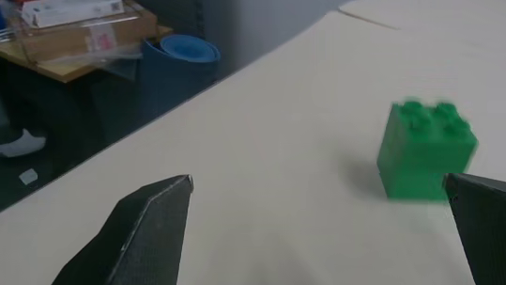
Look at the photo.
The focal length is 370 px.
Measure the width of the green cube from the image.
That'd be about 4.4 centimeters.

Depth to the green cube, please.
I'd estimate 16.3 centimeters.

